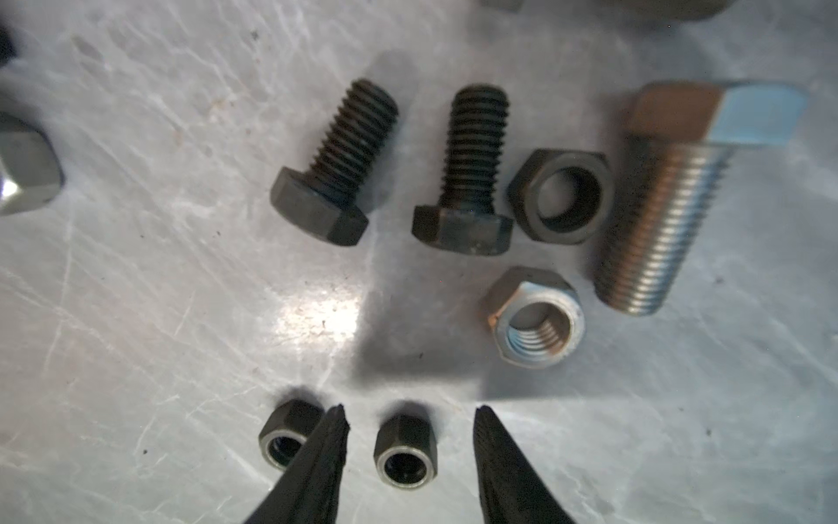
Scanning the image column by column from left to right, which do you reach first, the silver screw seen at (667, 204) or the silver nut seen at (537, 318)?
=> The silver nut
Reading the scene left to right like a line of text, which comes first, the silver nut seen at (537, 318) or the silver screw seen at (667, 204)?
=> The silver nut
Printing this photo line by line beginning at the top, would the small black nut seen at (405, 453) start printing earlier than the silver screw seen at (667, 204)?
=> No
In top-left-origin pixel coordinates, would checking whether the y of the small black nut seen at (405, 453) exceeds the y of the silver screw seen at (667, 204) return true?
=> Yes
